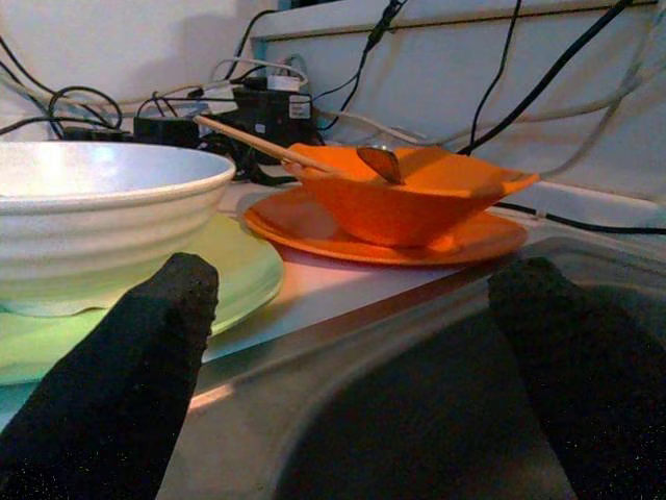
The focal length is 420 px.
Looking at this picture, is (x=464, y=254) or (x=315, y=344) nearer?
(x=315, y=344)

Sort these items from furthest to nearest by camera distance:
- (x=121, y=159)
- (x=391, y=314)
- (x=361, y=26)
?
1. (x=361, y=26)
2. (x=121, y=159)
3. (x=391, y=314)

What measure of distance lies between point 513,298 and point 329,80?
2.138 feet

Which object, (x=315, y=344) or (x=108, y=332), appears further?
(x=315, y=344)

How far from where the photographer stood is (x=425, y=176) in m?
0.404

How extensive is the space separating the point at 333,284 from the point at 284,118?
448 mm

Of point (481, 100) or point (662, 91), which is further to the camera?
point (481, 100)

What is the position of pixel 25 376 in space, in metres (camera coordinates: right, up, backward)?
(-0.110, -0.047, -0.149)

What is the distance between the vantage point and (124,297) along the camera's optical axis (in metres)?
0.075

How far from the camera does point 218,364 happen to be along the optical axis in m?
0.178

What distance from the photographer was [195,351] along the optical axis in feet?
0.267

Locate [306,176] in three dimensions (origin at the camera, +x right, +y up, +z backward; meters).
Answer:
(-0.019, 0.047, -0.290)

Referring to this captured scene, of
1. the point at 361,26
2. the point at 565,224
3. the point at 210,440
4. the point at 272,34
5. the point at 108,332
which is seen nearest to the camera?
the point at 108,332

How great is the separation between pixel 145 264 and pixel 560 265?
0.296m

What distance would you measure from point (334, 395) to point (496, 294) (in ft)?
0.327

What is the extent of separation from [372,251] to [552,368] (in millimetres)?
233

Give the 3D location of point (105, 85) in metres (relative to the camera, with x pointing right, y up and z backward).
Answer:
(-0.371, 0.258, -0.678)

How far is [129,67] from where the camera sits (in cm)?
69.2

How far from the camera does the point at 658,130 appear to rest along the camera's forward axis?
0.364 meters

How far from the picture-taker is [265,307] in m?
0.228

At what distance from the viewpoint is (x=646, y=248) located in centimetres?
36.9

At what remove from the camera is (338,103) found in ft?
2.191

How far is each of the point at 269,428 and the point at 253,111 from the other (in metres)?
0.573
